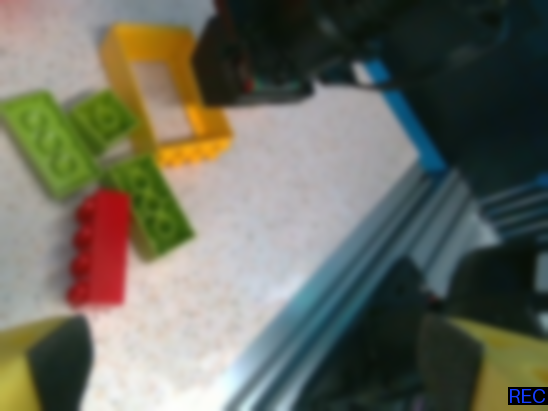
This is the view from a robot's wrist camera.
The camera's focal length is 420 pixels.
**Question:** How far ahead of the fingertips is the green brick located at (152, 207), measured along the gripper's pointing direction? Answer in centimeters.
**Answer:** 16.6 cm.

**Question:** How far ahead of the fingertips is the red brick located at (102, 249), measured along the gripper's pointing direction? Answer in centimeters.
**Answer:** 11.5 cm.

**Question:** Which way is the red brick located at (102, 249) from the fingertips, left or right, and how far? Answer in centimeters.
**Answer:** Left 8.3 cm.

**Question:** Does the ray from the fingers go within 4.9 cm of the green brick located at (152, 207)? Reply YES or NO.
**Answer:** NO.

